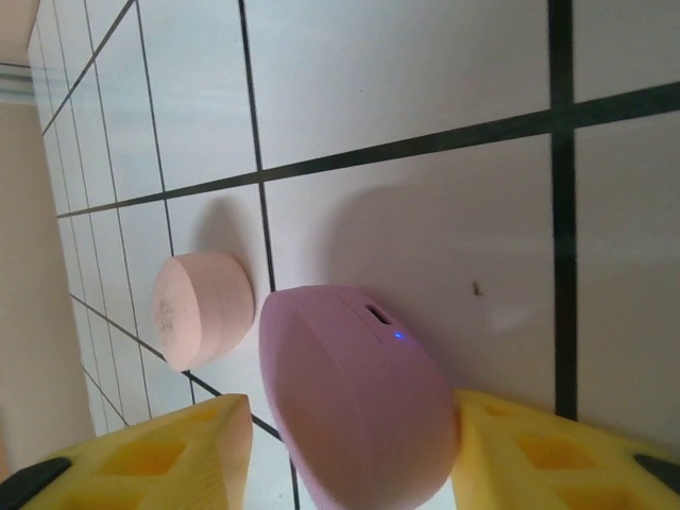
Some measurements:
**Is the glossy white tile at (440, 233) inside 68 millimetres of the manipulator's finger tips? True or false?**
true

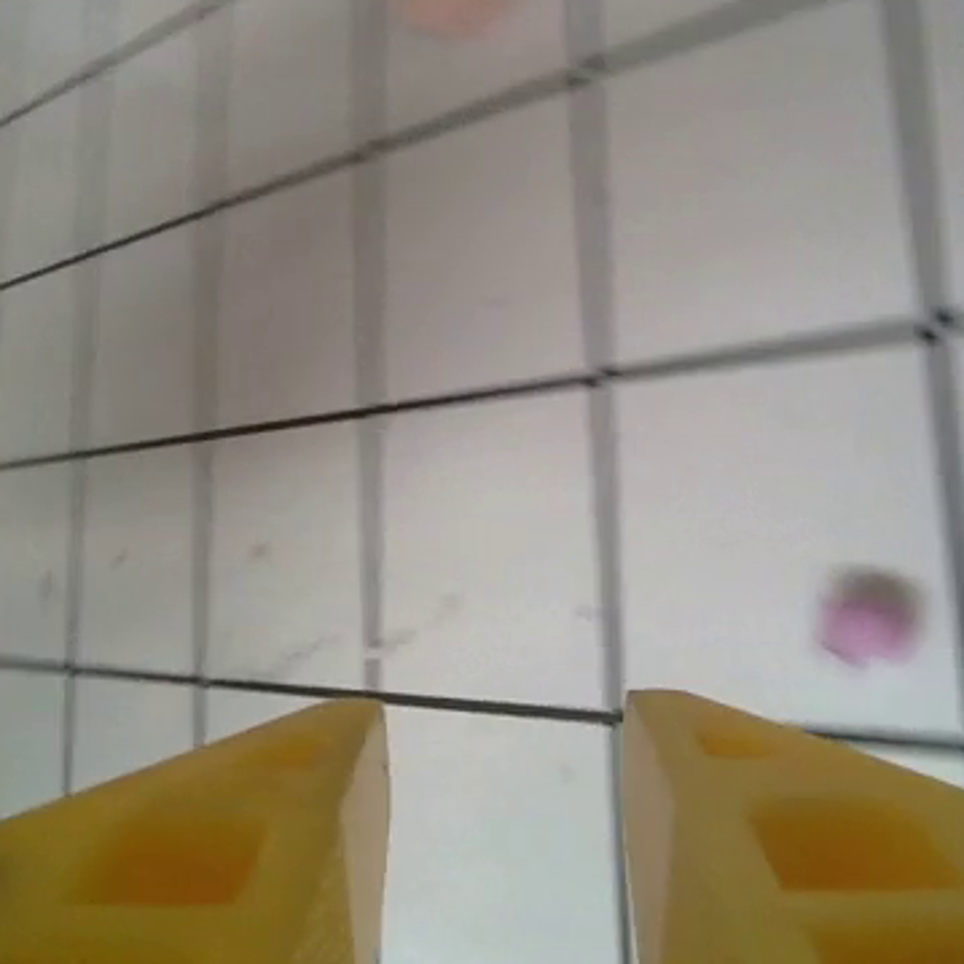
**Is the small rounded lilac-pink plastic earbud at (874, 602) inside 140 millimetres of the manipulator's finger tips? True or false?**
false

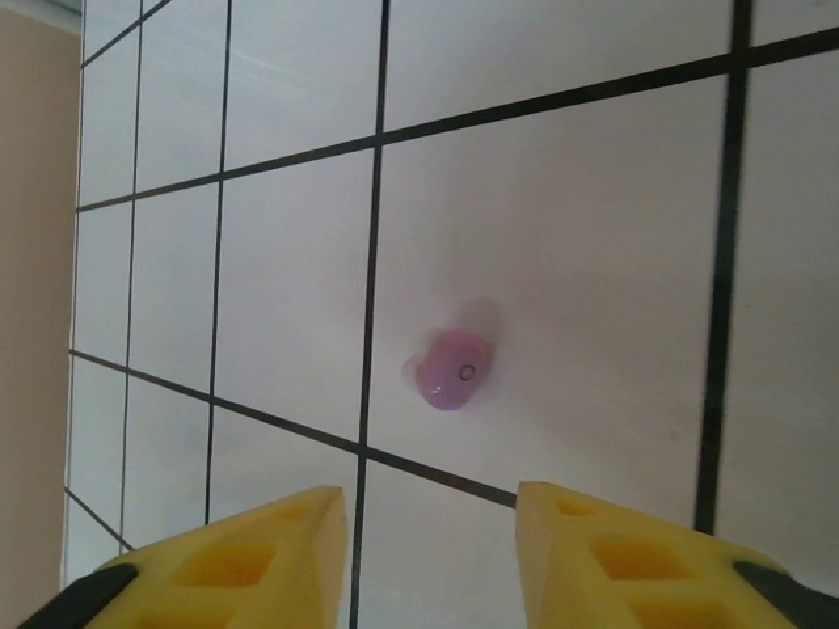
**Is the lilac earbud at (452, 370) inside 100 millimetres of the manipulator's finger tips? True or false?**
true

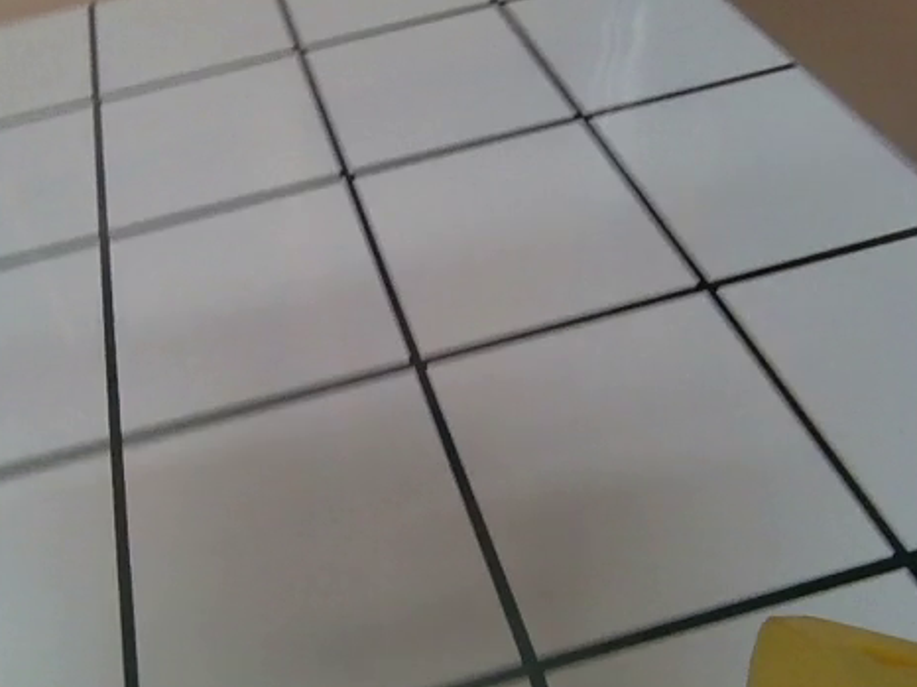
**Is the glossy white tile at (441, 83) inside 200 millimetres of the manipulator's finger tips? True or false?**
false

